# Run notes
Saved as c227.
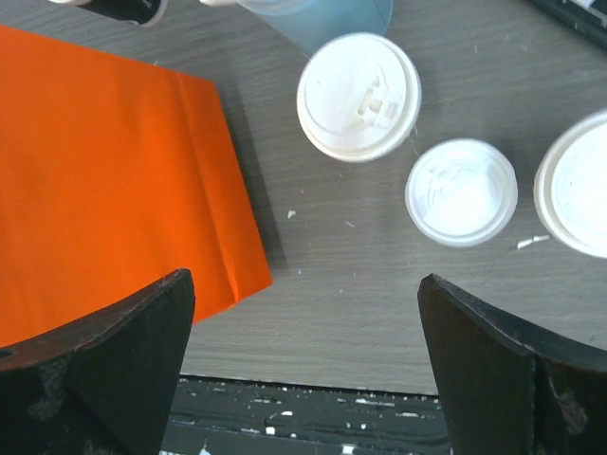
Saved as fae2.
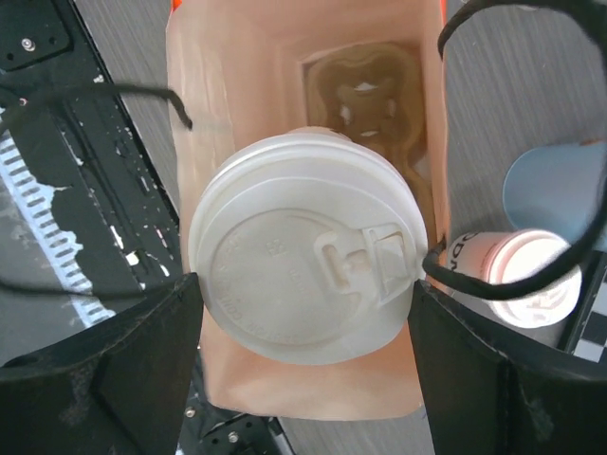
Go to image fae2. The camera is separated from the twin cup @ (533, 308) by 0.352 m.
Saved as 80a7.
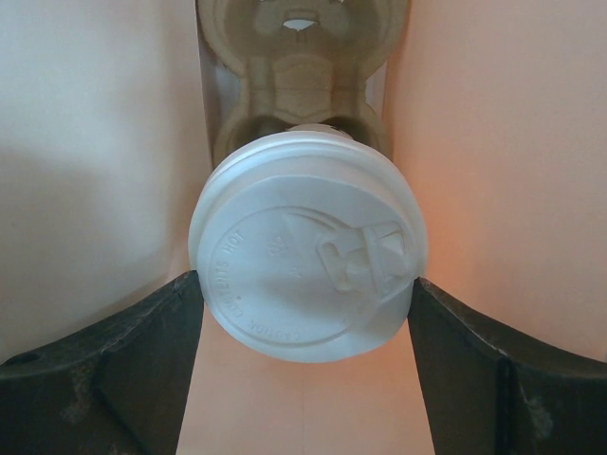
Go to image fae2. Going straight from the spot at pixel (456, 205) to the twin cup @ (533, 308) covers 0.148 m.
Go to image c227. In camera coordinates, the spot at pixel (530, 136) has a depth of 0.353 m.
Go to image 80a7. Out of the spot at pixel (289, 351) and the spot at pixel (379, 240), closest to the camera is the spot at pixel (379, 240).
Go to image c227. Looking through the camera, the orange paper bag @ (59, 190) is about 0.281 m away.
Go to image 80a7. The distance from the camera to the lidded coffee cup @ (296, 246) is 0.133 m.
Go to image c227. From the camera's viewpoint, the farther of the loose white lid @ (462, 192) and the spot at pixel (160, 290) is the loose white lid @ (462, 192).
